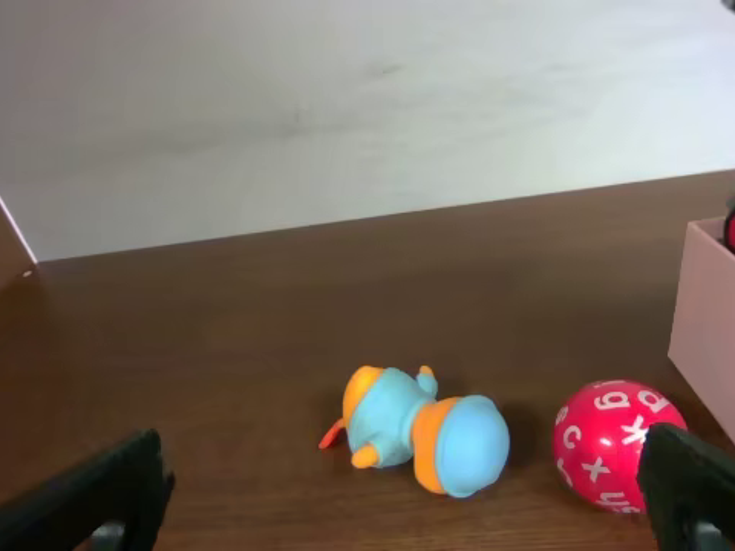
checking depth order, pixel (117, 193) or pixel (700, 496) nearer the camera? Pixel (700, 496).
How distant is pixel (308, 120) from pixel (666, 170)? Around 42.9 centimetres.
What is the distance between the camera and pixel (186, 400)? Around 39.2 centimetres.
does the camera sit more than 29 centimetres from pixel (666, 170)
(Y/N) Y.
For this image, determine the depth of pixel (308, 120). Around 58.2 centimetres.
Given 30 centimetres, is pixel (363, 221) nearer the camera than that? (Y/N) N.
